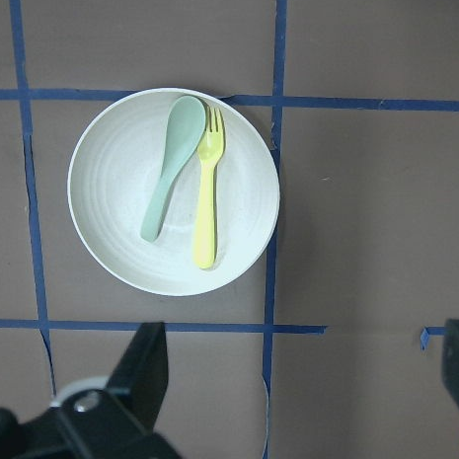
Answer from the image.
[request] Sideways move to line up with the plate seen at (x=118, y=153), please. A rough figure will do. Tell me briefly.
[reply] 7 inches to the left, approximately.
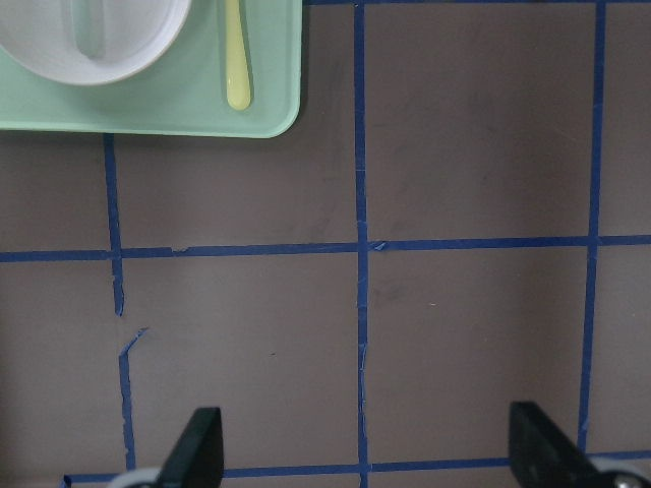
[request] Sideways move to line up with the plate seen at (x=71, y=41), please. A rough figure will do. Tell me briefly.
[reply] 10 inches to the left, approximately.
